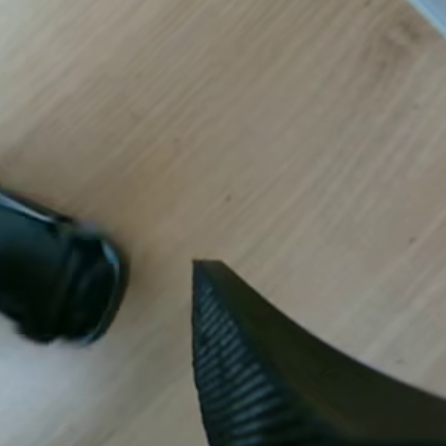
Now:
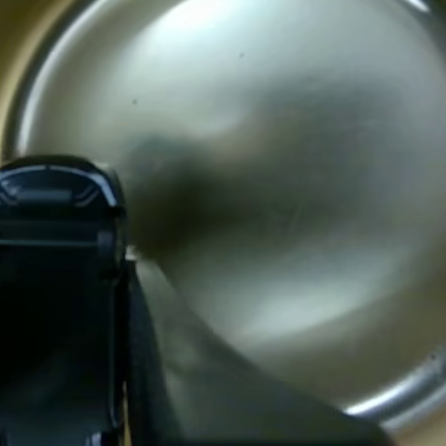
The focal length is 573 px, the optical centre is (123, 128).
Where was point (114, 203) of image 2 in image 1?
moved
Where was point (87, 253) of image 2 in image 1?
moved
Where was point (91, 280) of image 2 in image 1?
moved
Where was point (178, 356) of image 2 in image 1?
on the gripper
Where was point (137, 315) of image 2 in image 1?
on the gripper
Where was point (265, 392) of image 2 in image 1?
on the gripper
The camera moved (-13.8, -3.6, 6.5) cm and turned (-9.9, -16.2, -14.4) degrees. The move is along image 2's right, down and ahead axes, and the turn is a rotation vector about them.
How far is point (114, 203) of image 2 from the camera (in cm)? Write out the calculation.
In image 1: it moved, so can't triangulate
Depth by eye ≈ 10.8 cm
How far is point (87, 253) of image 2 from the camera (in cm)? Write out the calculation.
In image 1: it moved, so can't triangulate
Depth by eye ≈ 10.5 cm
